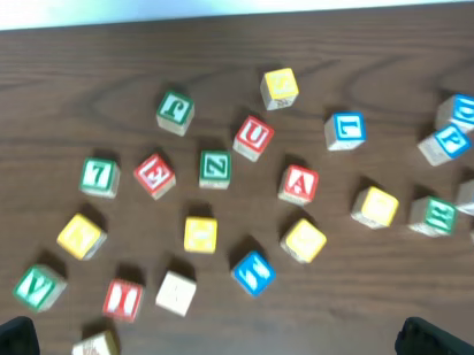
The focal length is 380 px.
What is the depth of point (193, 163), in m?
0.399
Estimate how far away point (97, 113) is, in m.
0.403
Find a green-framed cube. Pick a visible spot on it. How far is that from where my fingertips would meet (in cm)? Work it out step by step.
Where the fingertips would meet: at (210, 339), depth ≈ 9.5 cm
Green-framed cube: at (215, 160), depth ≈ 36.9 cm
Ahead = object depth − fingertip depth = 36.9 − 9.5 = 27.4 cm
Right of the fingertips ≈ 0.2 cm
Down from the fingertips ≈ -8.0 cm
Distance = √(ahead² + right² + down²) = √(27.4² + 0.2² + (-8.0)²) = 28.5 cm
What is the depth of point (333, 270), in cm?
38.8
